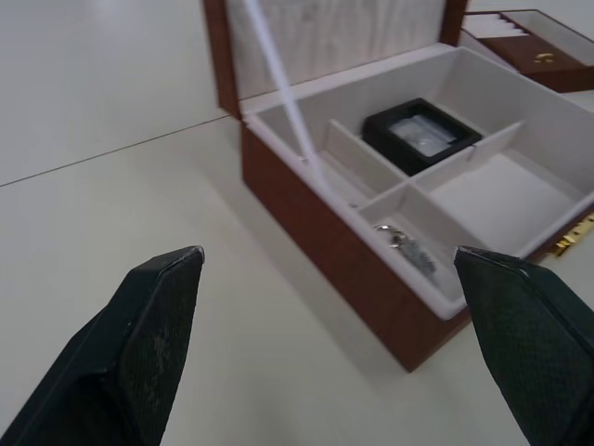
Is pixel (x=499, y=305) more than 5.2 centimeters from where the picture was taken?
Yes
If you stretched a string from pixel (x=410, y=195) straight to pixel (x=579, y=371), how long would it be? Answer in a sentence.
A string stretched from pixel (x=410, y=195) to pixel (x=579, y=371) would measure 18.4 centimeters.
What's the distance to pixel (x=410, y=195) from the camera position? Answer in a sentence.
Measured from the camera, pixel (x=410, y=195) is 23.8 centimeters away.
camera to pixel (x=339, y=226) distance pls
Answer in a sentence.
The estimated depth of pixel (x=339, y=226) from the camera is 18.7 centimeters.
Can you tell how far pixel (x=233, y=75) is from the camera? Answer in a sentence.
The distance from the camera to pixel (x=233, y=75) is 21.6 centimeters.
